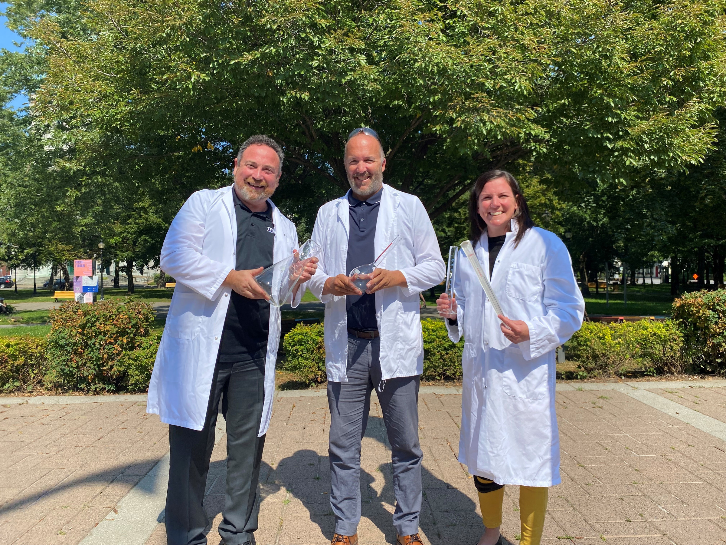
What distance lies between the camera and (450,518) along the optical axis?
3107 millimetres

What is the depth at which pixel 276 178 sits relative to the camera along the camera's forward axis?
2818 mm

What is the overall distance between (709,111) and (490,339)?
9.10 metres

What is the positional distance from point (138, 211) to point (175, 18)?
3057 centimetres

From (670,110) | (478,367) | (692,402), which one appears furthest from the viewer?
(670,110)

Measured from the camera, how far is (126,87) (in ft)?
29.6

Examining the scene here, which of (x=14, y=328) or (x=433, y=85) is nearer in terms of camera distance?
(x=433, y=85)

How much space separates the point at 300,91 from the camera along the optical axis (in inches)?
281

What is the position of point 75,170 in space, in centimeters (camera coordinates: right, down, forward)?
(-674, -239, 1185)

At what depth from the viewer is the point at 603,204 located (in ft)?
68.8

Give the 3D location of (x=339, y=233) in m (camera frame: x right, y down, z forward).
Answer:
(-0.14, -0.22, 2.90)

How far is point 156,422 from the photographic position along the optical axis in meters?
5.05

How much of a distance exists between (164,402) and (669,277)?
188 ft

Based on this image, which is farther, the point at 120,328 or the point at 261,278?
the point at 120,328

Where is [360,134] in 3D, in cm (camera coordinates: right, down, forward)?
(-2, -77, 282)

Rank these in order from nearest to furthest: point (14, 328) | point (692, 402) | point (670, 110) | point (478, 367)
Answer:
point (478, 367) < point (692, 402) < point (670, 110) < point (14, 328)

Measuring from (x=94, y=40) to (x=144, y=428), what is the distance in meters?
9.64

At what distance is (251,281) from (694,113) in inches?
337

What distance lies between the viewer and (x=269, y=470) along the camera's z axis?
3846 millimetres

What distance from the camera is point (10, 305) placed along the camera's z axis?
81.0 feet

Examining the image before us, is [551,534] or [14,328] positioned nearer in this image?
[551,534]

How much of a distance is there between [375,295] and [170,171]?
9613 mm

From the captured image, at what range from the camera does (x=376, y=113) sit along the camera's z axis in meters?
8.99
